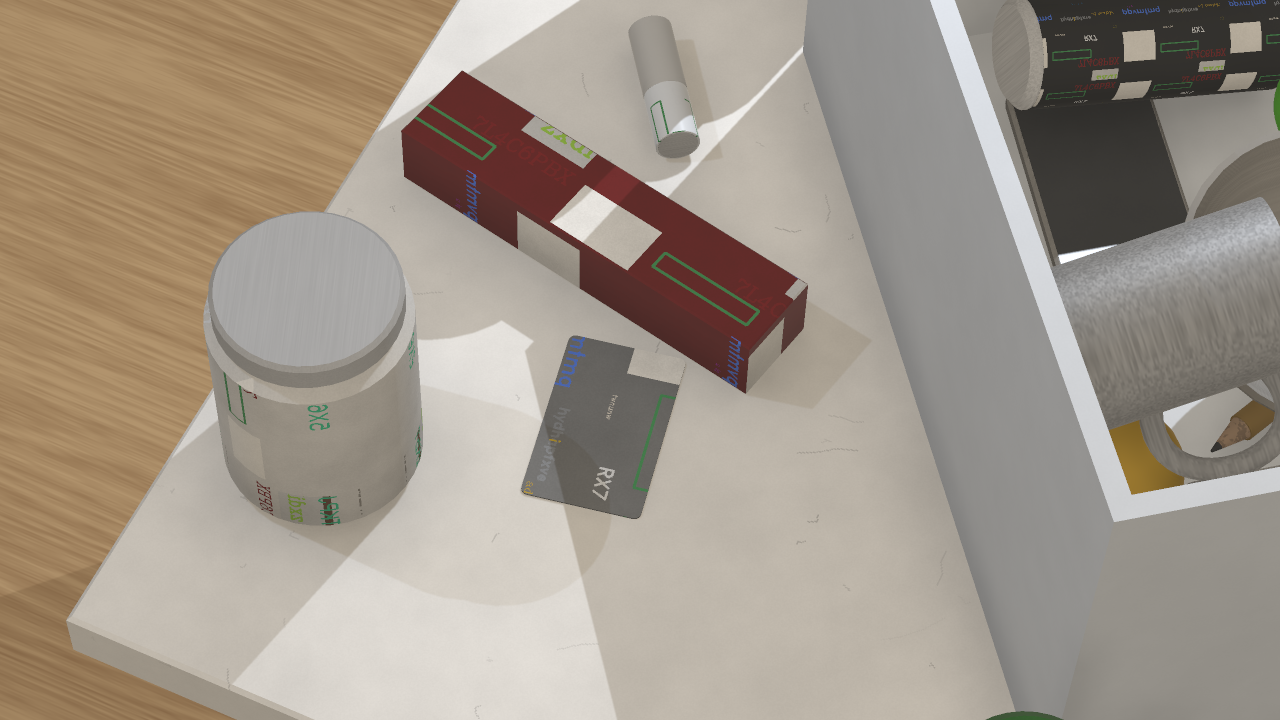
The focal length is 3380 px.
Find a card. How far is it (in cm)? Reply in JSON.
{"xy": [603, 427], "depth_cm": 149.3}
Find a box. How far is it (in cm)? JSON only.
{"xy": [604, 231], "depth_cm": 150.8}
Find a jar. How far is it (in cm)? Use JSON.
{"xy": [315, 368], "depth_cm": 136.3}
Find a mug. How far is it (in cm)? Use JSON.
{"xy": [1182, 326], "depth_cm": 135.9}
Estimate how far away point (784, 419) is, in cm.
149.8
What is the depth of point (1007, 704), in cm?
142.2
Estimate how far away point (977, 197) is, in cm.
132.9
